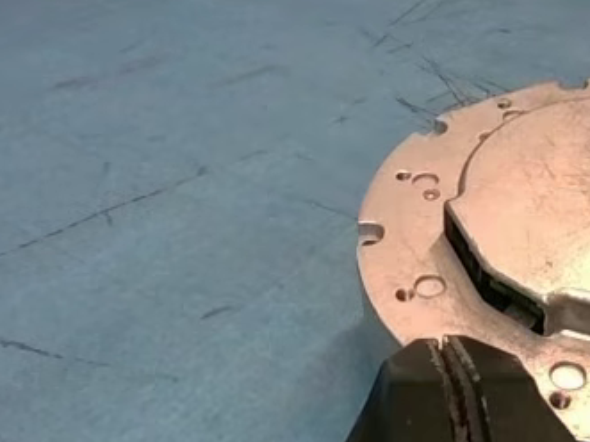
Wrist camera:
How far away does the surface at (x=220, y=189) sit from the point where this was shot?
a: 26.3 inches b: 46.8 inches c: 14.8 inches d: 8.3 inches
d

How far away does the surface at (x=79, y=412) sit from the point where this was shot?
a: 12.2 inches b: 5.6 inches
b

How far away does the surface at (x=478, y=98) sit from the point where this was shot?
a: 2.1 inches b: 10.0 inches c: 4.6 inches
b

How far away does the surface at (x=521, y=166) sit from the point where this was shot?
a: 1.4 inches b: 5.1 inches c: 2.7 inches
b

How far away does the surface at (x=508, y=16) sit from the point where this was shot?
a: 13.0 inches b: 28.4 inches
a

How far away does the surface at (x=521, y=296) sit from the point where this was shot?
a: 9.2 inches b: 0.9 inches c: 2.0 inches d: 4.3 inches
d

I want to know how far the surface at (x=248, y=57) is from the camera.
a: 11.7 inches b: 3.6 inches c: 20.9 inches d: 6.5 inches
a

